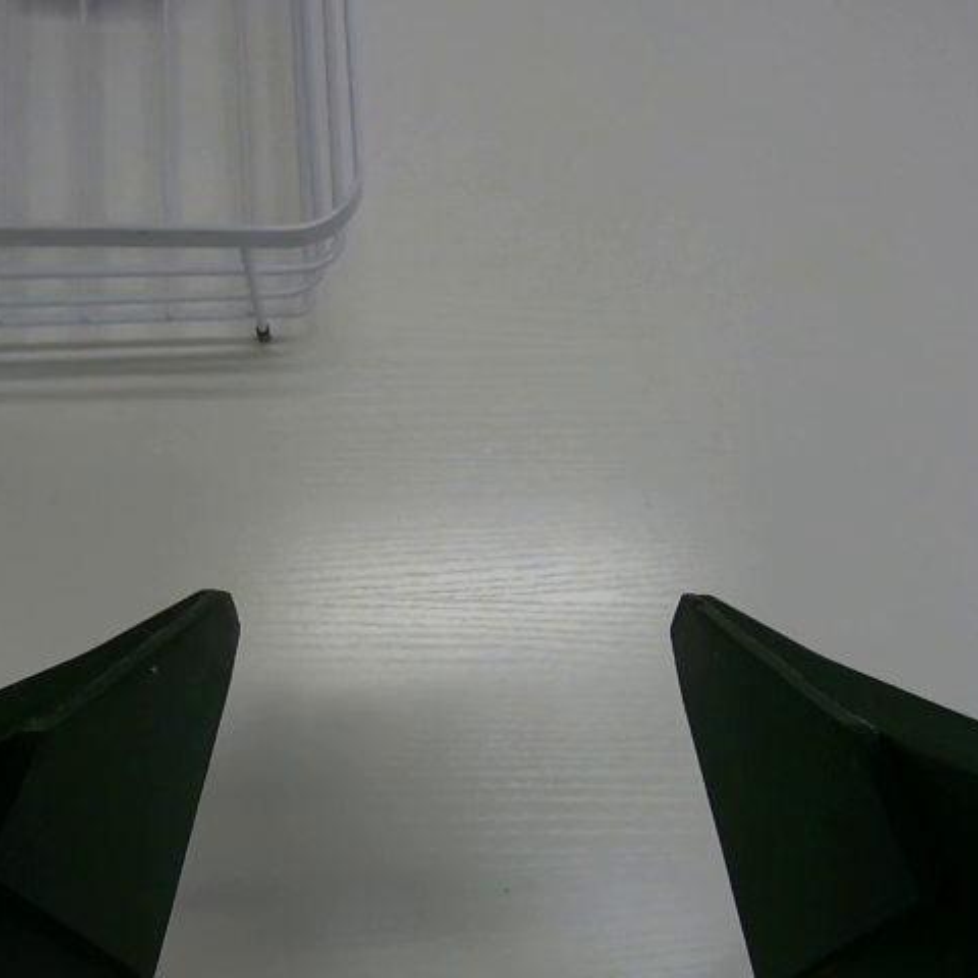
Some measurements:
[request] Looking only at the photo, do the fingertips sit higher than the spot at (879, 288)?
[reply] no
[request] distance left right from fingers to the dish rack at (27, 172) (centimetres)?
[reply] 17.1 cm to the left
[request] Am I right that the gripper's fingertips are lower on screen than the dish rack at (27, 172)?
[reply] yes
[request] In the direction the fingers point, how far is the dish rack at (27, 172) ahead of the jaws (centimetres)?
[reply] 23.1 cm
